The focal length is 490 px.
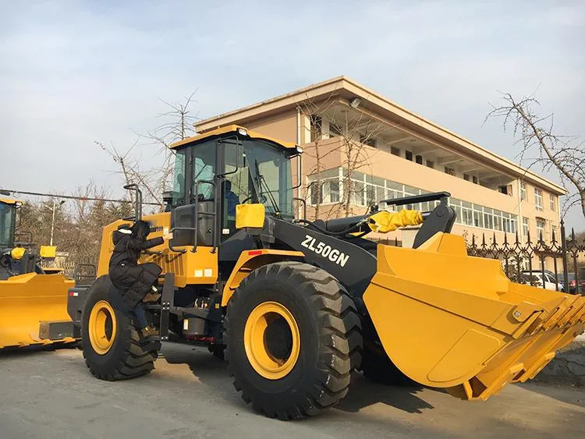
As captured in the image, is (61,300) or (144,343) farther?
(61,300)

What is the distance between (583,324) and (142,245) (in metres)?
5.08

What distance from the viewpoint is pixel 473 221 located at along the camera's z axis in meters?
32.6

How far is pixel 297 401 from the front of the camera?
4.44 metres

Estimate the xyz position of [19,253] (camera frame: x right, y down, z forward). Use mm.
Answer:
(-5395, 662, 9664)

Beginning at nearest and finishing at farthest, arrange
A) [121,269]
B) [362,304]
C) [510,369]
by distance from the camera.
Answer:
[510,369] < [362,304] < [121,269]

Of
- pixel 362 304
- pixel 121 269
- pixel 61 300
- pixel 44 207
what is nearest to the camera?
pixel 362 304

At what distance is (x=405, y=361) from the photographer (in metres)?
4.08

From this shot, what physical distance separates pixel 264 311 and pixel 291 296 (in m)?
0.45

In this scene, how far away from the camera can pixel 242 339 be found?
498cm

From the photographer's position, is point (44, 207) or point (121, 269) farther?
point (44, 207)

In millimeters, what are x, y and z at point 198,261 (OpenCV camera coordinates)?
(-1165, 522, 6070)

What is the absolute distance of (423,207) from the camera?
26594 mm

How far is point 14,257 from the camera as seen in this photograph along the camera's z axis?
32.0 feet

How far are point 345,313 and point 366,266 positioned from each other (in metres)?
0.61

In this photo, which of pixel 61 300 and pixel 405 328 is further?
pixel 61 300

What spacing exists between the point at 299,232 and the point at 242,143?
1616mm

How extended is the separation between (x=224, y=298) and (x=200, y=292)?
0.74 metres

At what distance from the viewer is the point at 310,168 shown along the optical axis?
18.8 metres

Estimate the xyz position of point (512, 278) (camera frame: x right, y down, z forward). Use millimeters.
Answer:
(4428, 1195, 9875)

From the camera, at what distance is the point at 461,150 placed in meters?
32.4

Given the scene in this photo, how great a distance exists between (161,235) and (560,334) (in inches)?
196

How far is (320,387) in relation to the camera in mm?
4293
